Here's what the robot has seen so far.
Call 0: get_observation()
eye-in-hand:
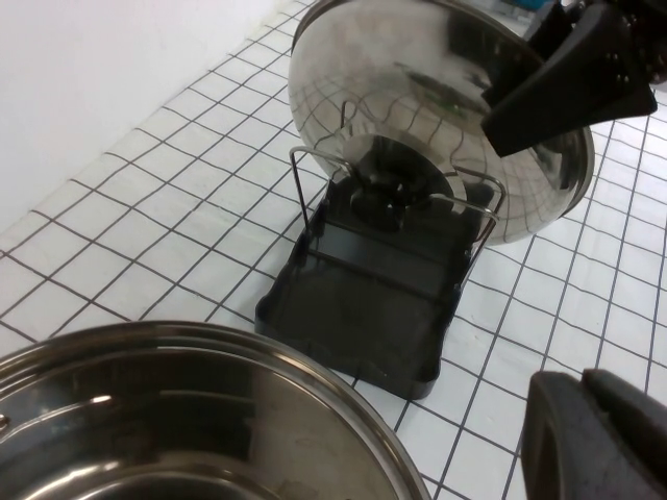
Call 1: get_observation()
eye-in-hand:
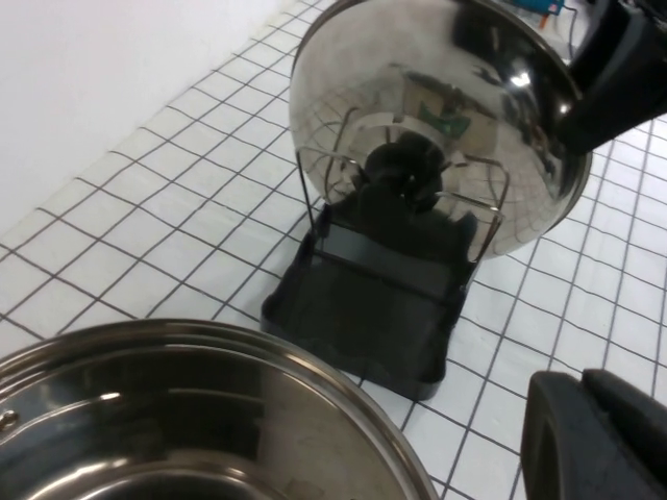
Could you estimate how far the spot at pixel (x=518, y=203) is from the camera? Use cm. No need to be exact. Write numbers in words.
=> forty centimetres
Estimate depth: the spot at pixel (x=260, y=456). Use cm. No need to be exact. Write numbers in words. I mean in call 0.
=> thirty-four centimetres
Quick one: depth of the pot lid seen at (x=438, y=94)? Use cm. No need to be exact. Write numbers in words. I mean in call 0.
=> thirty-five centimetres
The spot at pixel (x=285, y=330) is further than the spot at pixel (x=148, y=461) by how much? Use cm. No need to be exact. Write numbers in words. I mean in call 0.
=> seventeen centimetres
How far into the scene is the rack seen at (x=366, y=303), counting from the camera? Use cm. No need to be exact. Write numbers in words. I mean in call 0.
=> fifty-four centimetres
